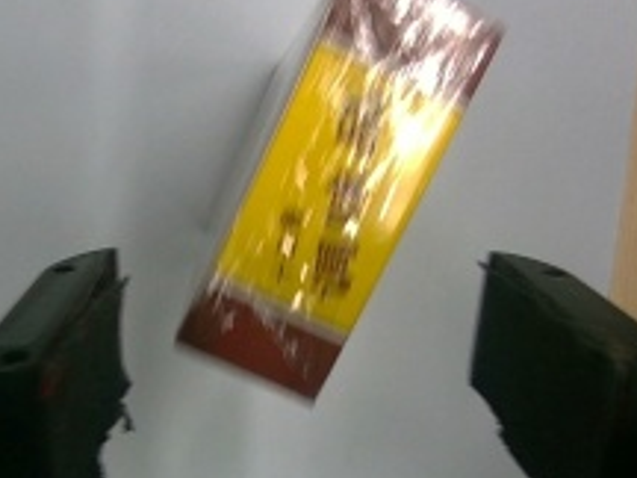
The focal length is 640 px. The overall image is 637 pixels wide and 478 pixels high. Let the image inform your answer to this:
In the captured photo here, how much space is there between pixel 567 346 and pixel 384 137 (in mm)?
39

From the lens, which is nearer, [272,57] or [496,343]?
[496,343]

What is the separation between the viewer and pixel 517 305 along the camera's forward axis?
0.094 metres

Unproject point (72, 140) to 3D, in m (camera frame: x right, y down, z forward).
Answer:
(-0.081, -0.032, 0.203)

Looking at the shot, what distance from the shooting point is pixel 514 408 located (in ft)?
0.308

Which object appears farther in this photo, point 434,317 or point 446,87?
point 434,317

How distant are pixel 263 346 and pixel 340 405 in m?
0.134

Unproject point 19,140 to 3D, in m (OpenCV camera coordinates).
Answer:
(-0.098, -0.033, 0.201)

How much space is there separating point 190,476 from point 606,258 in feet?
0.540

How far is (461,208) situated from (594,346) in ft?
0.482

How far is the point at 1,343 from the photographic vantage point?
0.071 m

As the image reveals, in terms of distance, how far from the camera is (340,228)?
10.0cm

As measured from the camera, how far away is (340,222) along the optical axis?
0.329 ft

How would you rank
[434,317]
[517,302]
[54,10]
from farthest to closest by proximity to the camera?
1. [434,317]
2. [54,10]
3. [517,302]

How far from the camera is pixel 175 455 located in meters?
0.223

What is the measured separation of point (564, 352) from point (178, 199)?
5.95 inches

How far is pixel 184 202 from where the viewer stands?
21.1cm

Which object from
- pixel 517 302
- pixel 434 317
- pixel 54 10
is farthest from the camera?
pixel 434 317

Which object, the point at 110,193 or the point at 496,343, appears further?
the point at 110,193

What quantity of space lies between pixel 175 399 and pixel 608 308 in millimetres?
166

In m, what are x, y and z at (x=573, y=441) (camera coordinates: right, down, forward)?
(0.031, 0.025, 0.081)

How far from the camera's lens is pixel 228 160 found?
0.689 ft

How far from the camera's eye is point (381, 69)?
0.097 metres
